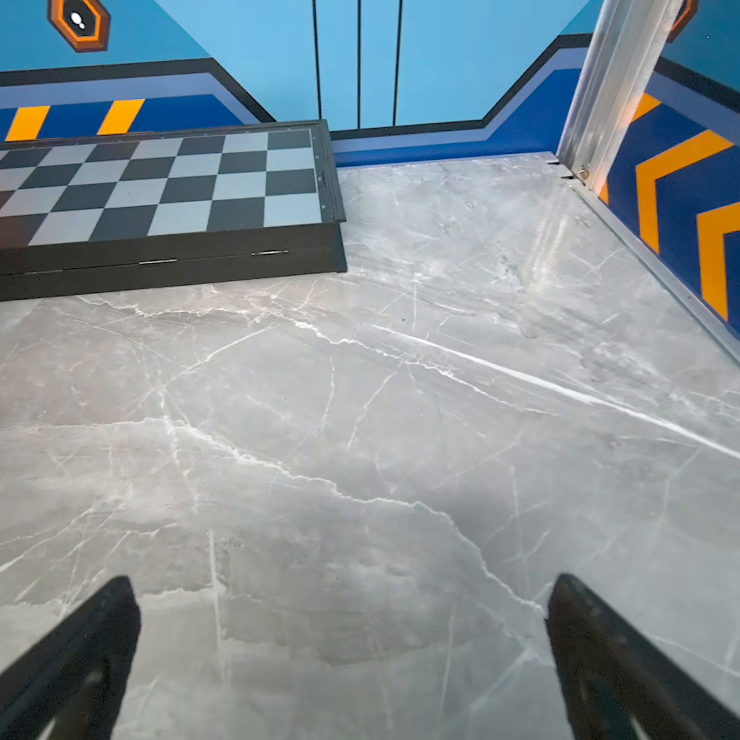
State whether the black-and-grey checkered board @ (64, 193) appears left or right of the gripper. left
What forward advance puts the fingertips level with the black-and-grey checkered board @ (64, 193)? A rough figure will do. 25 centimetres
